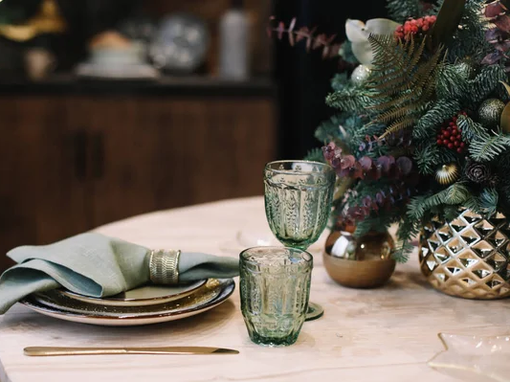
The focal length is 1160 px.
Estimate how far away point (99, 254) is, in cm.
137.1
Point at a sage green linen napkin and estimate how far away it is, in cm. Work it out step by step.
Pixel: (92, 269)
Endpoints: (0, 277), (237, 259)
Span in the image = √((237 - 0)² + (277 - 259)²) = 238 px
Physical span ≈ 27.9 cm
Depth = focal length · physical span / span in the image = 1160 · 27.9 / 238 = 136.0 cm
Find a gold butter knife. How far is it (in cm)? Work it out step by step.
Pixel: (127, 350)
Endpoints: (24, 350), (238, 352)
Span in the image = √((238 - 24)² + (352 - 350)²) = 214 px
Physical span ≈ 22.9 cm
Depth = focal length · physical span / span in the image = 1160 · 22.9 / 214 = 124.1 cm
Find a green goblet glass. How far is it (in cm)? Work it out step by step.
Pixel: (299, 205)
Endpoints: (295, 161), (308, 320)
Span in the image = √((308 - 295)² + (320 - 161)²) = 160 px
Physical span ≈ 18.3 cm
Depth = focal length · physical span / span in the image = 1160 · 18.3 / 160 = 132.7 cm
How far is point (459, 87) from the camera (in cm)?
132.5
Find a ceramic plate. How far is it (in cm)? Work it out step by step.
Pixel: (141, 316)
Endpoints: (22, 303), (232, 291)
Span in the image = √((232 - 22)² + (303 - 291)²) = 210 px
Physical span ≈ 23.4 cm
Depth = focal length · physical span / span in the image = 1160 · 23.4 / 210 = 129.3 cm
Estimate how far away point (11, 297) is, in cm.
130.2
